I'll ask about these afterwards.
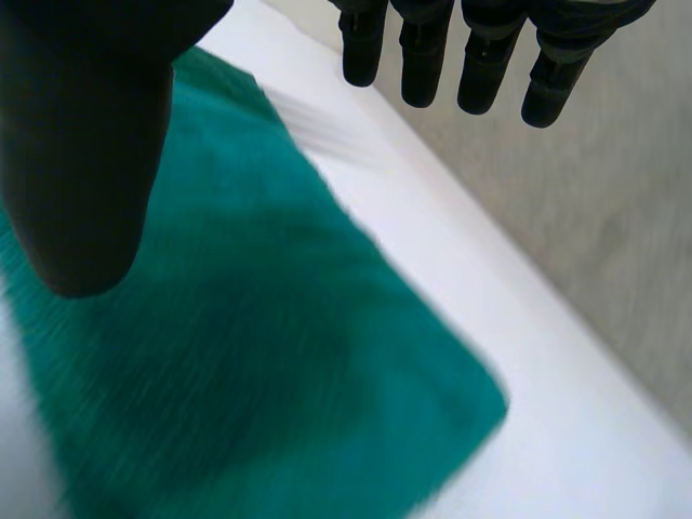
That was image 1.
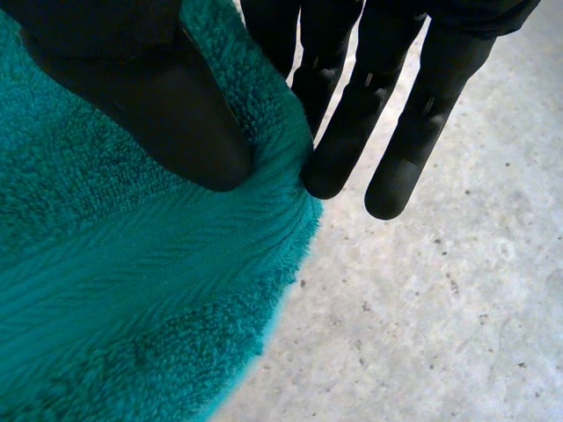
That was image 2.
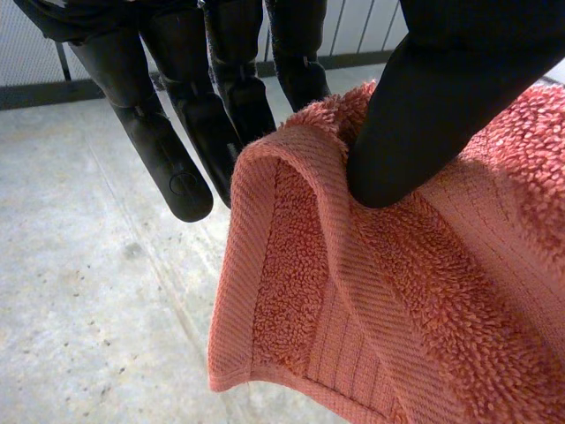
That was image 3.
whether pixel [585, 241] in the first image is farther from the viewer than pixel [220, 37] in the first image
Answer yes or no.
yes
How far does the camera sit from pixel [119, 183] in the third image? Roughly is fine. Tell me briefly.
Roughly 0.96 m.
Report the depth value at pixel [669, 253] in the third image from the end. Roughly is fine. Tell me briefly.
Maybe 0.52 m.
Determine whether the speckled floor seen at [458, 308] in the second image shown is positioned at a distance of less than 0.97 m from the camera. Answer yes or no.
yes
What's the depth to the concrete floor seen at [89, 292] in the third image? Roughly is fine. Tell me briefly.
The concrete floor seen at [89, 292] in the third image sits about 0.71 m away.
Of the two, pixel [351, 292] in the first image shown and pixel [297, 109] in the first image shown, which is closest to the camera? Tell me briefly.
Pixel [351, 292] in the first image shown sits closer.
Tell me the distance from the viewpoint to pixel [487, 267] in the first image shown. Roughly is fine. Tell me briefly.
0.47 m or so.
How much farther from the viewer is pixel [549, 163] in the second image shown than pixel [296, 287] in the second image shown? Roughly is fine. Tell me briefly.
It's 0.21 m farther away.
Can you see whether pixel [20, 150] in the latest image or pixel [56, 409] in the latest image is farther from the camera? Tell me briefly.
Pixel [20, 150] in the latest image is deeper.
